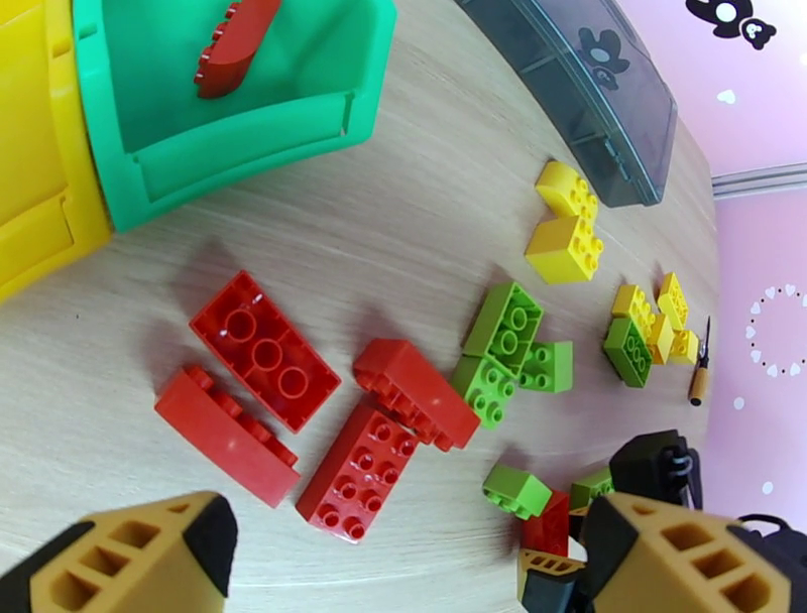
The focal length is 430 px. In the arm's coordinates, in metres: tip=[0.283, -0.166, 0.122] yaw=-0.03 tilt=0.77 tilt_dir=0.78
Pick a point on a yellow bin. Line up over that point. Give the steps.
Yellow bin: at (54, 222)
Where the gripper would land: (288, 439)
Offset right in the image: about -0.097 m
Offset up in the image: about 0.079 m
Image right, in the arm's axes = (cos(yaw), sin(yaw)) = (cos(-0.03), sin(-0.03)) = (1.000, -0.030)
Image up, in the arm's axes = (-sin(yaw), cos(yaw)) = (0.030, 1.000)
Move = offset right * image right + offset up * image up = -0.097 * (1.000, -0.030) + 0.079 * (0.030, 1.000) = (-0.095, 0.082) m
Goal = tip + move = (0.283, -0.166) + (-0.095, 0.082) = (0.188, -0.084) m
Length of the move = sqrt((-0.095)^2 + 0.082^2) = 0.125 m
Lined up before moving (within 0.02 m)? 0.125 >= 0.02, so no
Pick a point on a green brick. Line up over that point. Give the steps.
Green brick: at (505, 327)
Where the gripper would land: (288, 439)
Offset right in the image: about 0.133 m
Offset up in the image: about 0.048 m
Image right, in the arm's axes = (cos(yaw), sin(yaw)) = (cos(-0.03), sin(-0.03)) = (1.000, -0.030)
Image up, in the arm's axes = (-sin(yaw), cos(yaw)) = (0.030, 1.000)
Move = offset right * image right + offset up * image up = 0.133 * (1.000, -0.030) + 0.048 * (0.030, 1.000) = (0.134, 0.044) m
Goal = tip + move = (0.283, -0.166) + (0.134, 0.044) = (0.417, -0.122) m
Length of the move = sqrt(0.134^2 + 0.044^2) = 0.141 m
Lined up before moving (within 0.02 m)? 0.141 >= 0.02, so no
